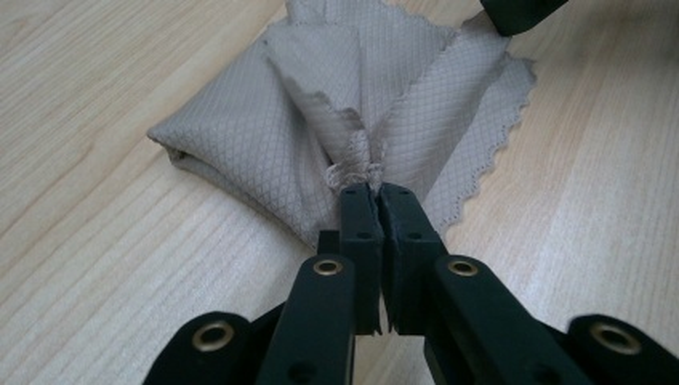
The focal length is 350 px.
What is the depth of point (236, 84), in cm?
12.4
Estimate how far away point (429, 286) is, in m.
0.07
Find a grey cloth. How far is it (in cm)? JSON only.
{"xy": [370, 97], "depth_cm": 14.2}
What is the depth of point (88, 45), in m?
0.17
